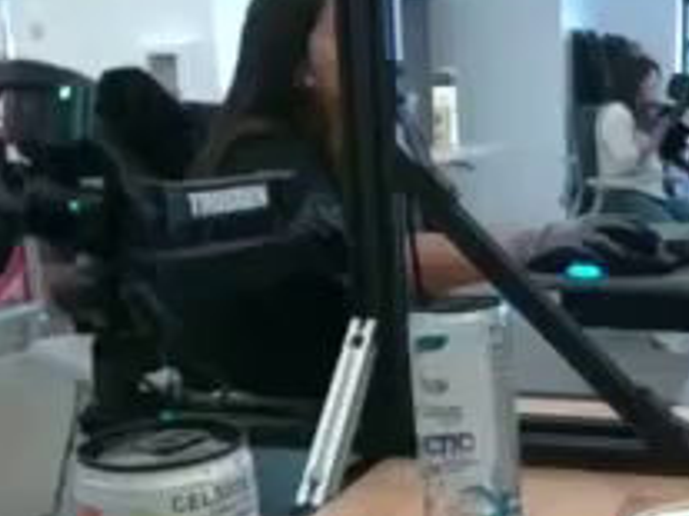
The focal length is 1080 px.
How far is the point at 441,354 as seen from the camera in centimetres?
58.1

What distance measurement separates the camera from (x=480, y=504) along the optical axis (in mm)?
586

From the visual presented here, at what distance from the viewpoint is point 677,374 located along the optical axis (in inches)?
46.83

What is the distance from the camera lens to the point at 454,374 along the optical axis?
0.580 meters

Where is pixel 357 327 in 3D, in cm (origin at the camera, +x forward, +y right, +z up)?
(82.0, 1.4, -5.3)

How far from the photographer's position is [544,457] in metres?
0.786

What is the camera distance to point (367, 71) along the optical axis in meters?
0.787

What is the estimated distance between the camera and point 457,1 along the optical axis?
5172mm

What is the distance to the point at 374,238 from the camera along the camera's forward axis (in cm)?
81.0

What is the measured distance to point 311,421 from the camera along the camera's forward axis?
0.890m

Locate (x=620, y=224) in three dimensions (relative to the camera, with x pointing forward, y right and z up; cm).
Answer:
(129.8, 34.0, 4.1)
